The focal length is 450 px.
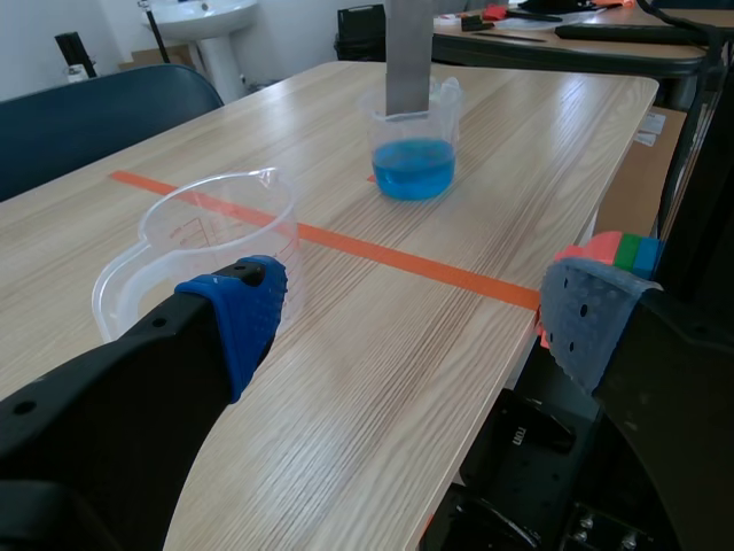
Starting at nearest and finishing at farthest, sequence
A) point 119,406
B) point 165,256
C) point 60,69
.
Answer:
point 119,406, point 165,256, point 60,69

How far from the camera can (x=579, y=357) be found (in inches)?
4.32

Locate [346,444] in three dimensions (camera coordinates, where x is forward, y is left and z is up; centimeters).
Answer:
(23.2, 1.2, -8.3)

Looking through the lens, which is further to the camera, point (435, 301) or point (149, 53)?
point (149, 53)

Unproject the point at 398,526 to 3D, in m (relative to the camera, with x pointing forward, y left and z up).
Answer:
(0.198, -0.012, -0.107)

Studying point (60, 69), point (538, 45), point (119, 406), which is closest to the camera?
point (119, 406)

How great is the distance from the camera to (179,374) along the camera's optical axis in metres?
0.09

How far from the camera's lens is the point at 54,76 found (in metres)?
2.00

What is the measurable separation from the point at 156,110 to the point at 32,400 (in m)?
0.77

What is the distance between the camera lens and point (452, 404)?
244 millimetres

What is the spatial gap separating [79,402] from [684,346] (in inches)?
3.88

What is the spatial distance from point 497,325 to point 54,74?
8.102 ft

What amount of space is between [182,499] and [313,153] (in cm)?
41.9

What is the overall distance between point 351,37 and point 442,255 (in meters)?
2.27

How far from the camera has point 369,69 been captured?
832 millimetres

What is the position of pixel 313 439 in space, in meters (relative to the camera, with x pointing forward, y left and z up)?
(0.236, 0.030, -0.082)

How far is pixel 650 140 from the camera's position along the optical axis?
2.349 ft

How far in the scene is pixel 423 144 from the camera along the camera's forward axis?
0.38 m

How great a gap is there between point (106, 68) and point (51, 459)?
2677 millimetres

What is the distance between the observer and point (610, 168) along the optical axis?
44.0 centimetres

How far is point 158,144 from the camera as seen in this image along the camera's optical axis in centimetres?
63.1

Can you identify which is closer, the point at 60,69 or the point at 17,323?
the point at 17,323
